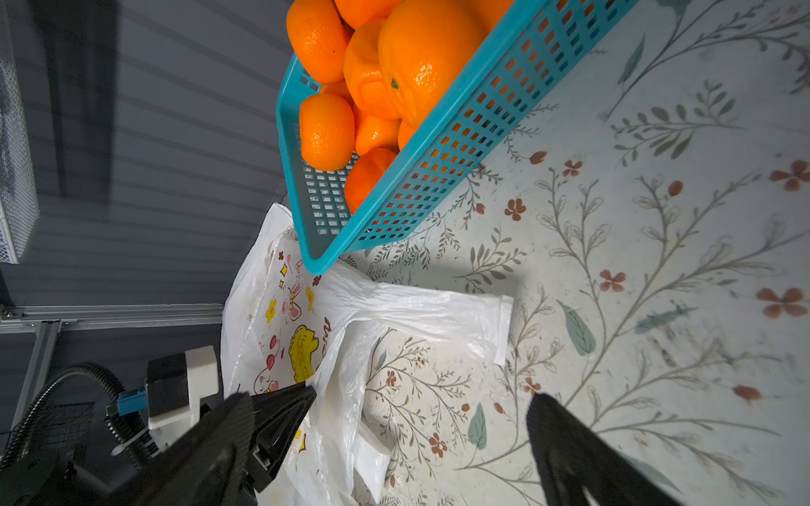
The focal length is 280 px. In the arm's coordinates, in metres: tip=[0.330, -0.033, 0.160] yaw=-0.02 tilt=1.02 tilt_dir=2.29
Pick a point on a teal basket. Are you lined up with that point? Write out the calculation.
Teal basket: at (544, 36)
Going straight down, the gripper lands at: (553, 363)
Gap right in the picture ≈ 0.036 m (measured parallel to the ground, though from here the point appears left of the landing spot)
Gap up in the picture ≈ 0.172 m
Picture right, in the arm's axes = (cos(yaw), sin(yaw)) = (cos(-0.02), sin(-0.02)) = (1.000, -0.020)
Picture up, in the arm's axes = (-sin(yaw), cos(yaw)) = (0.020, 1.000)
Move = gap right × picture right + gap up × picture up = 0.036 × (1.000, -0.020) + 0.172 × (0.020, 1.000) = (0.039, 0.171) m
Target = tip + move = (0.330, -0.033) + (0.039, 0.171) = (0.369, 0.138) m
Length of the move = √(0.039² + 0.171²) = 0.175 m
Lined up (within 0.02 m)? 0.175 ≥ 0.02, so no
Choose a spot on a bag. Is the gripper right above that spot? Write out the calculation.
Bag: at (291, 311)
Going straight down, the gripper lands at: (553, 363)
Gap right in the picture ≈ -0.386 m
Gap up in the picture ≈ 0.031 m
Picture right, in the arm's axes = (cos(yaw), sin(yaw)) = (cos(-0.02), sin(-0.02)) = (1.000, -0.020)
Picture up, in the arm's axes = (-sin(yaw), cos(yaw)) = (0.020, 1.000)
Move = gap right × picture right + gap up × picture up = -0.386 × (1.000, -0.020) + 0.031 × (0.020, 1.000) = (-0.385, 0.039) m
Target = tip + move = (0.330, -0.033) + (-0.385, 0.039) = (-0.055, 0.006) m
Length of the move = √((-0.385)² + 0.039²) = 0.387 m
Lined up (within 0.02 m)? 0.387 ≥ 0.02, so no
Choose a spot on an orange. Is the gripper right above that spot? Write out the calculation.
Orange: at (325, 114)
Going straight down, the gripper lands at: (553, 363)
Gap right in the picture ≈ -0.154 m
Gap up in the picture ≈ 0.208 m
Picture right, in the arm's axes = (cos(yaw), sin(yaw)) = (cos(-0.02), sin(-0.02)) = (1.000, -0.020)
Picture up, in the arm's axes = (-sin(yaw), cos(yaw)) = (0.020, 1.000)
Move = gap right × picture right + gap up × picture up = -0.154 × (1.000, -0.020) + 0.208 × (0.020, 1.000) = (-0.150, 0.211) m
Target = tip + move = (0.330, -0.033) + (-0.150, 0.211) = (0.180, 0.178) m
Length of the move = √((-0.150)² + 0.211²) = 0.259 m
Lined up (within 0.02 m)? 0.259 ≥ 0.02, so no
